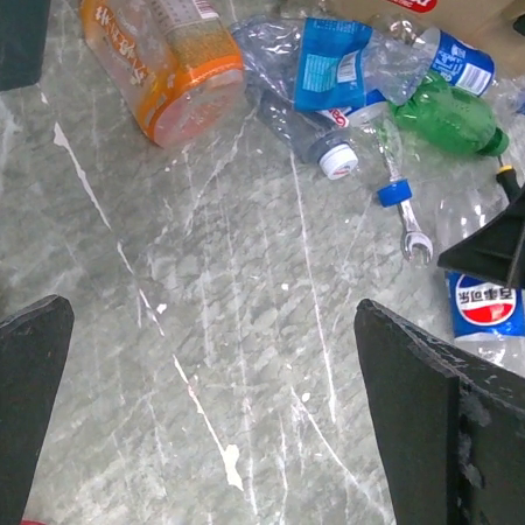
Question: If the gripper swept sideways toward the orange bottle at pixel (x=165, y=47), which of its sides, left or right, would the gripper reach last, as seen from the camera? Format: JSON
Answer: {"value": "left"}

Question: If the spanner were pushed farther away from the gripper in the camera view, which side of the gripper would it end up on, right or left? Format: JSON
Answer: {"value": "right"}

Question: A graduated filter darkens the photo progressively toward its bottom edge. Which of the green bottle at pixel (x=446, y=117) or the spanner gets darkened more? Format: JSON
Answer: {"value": "the spanner"}

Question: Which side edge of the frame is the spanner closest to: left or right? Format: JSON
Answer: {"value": "right"}

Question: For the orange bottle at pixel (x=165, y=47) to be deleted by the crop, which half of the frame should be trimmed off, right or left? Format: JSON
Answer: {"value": "left"}

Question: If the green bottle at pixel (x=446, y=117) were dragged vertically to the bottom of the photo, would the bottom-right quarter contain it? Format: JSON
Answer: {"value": "yes"}

